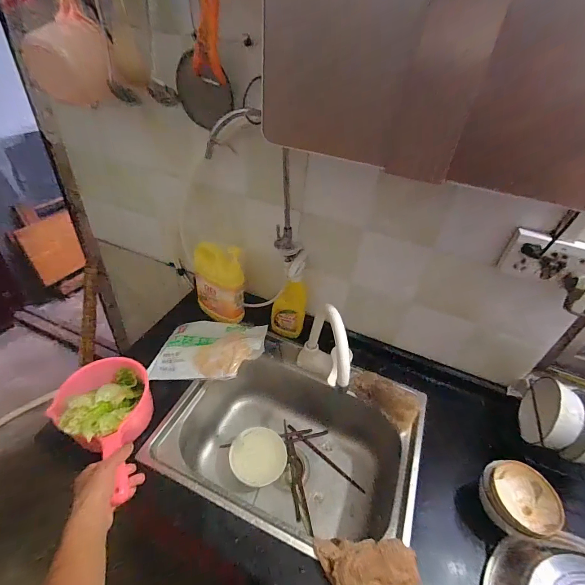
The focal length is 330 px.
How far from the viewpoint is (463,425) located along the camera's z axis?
2.454ft

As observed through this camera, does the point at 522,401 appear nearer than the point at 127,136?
Yes

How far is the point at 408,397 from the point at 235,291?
484 millimetres

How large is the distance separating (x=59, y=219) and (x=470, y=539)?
2140mm

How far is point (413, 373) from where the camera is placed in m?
0.834

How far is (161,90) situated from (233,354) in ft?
1.841

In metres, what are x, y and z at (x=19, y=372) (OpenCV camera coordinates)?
(-1.356, 0.396, 1.622)

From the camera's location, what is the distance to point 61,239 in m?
1.792

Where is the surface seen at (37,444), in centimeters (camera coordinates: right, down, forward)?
(-105.6, 63.1, 135.6)

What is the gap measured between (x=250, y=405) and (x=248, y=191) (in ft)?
1.901

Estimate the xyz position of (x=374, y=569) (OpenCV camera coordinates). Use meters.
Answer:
(0.130, 0.439, 0.518)

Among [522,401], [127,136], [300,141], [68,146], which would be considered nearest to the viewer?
[300,141]

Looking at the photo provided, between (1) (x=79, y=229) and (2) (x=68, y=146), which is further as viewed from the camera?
(1) (x=79, y=229)

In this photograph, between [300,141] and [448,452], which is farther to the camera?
[448,452]

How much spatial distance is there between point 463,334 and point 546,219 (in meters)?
0.339

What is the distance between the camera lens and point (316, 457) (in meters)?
0.846

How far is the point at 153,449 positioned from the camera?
651 mm

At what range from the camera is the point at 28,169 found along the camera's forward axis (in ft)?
5.226

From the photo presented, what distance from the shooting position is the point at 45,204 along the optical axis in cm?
169.1

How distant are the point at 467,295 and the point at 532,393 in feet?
0.790

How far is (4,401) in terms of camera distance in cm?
154.3

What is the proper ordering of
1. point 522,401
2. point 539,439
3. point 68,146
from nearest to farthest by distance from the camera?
1. point 539,439
2. point 522,401
3. point 68,146

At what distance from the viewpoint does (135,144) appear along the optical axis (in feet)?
2.697
